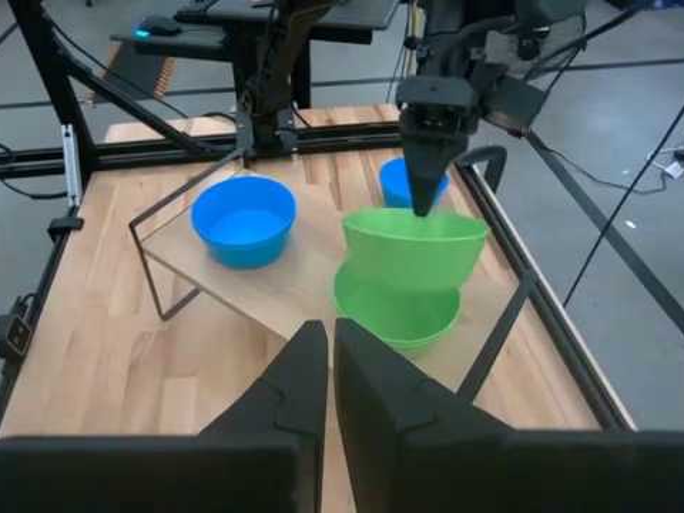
The image puts the green bowl seen at <415, 254> at a depth of 38.7cm.
The lateral correction needed for the green bowl seen at <415, 254> is to the right.
